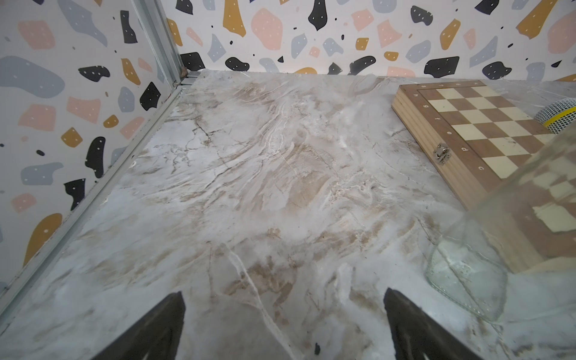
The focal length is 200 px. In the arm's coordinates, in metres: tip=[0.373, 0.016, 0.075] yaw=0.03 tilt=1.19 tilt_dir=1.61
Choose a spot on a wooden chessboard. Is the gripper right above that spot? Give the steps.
Wooden chessboard: pixel (476, 130)
Spot straight below the gripper: (286, 327)
Gap right in the picture ~ 0.215 m
Gap up in the picture ~ 0.168 m
Picture right, in the arm's axes = (cos(yaw), sin(yaw)) = (cos(0.03), sin(0.03)) = (1.000, 0.030)
Picture up, in the arm's axes = (-sin(yaw), cos(yaw)) = (-0.030, 1.000)
Move = gap right * picture right + gap up * picture up = 0.215 * (1.000, 0.030) + 0.168 * (-0.030, 1.000) = (0.210, 0.174) m
Goal = tip + move = (0.373, 0.016) + (0.210, 0.174) = (0.583, 0.190) m
Distance to move = sqrt(0.210**2 + 0.174**2) = 0.273 m
Lined up (within 0.02 m)? 0.273 >= 0.02, so no
